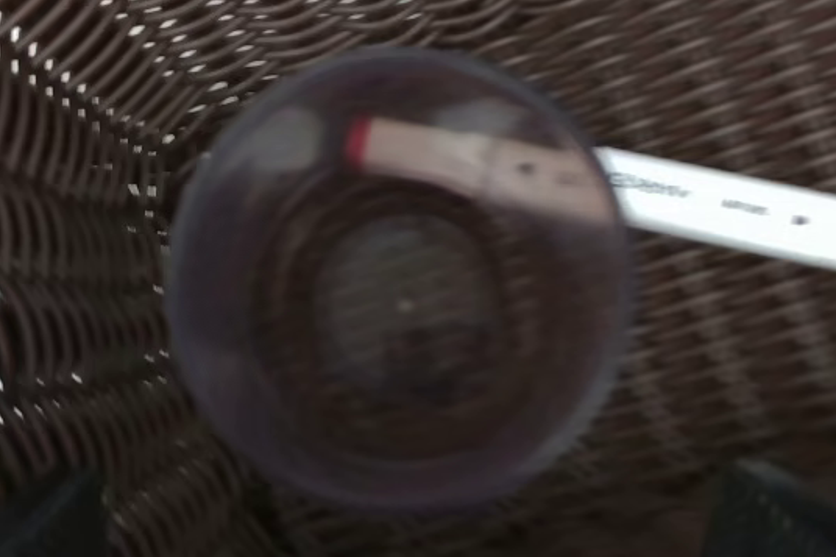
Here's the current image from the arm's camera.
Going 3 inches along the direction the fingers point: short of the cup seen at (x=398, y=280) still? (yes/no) yes
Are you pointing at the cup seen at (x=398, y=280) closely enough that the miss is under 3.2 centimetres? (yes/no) yes
